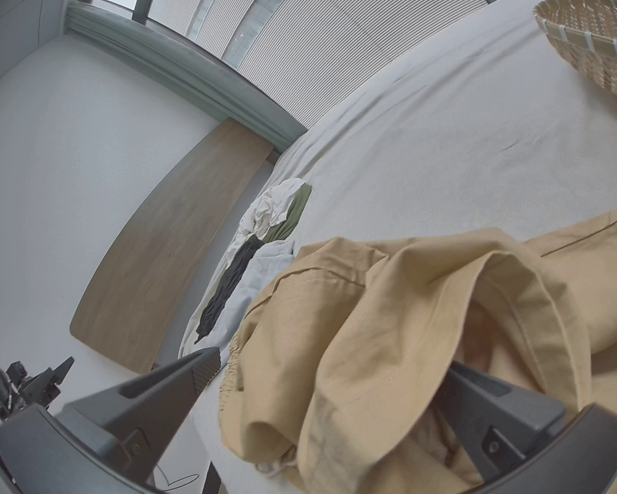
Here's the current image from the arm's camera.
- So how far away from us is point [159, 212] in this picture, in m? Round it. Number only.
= 0.82
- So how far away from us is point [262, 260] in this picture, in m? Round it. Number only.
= 0.41
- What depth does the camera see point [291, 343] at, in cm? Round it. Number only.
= 12
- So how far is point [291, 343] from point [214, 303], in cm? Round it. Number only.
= 44
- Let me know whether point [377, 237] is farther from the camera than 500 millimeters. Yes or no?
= No
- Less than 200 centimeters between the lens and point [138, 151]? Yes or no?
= Yes
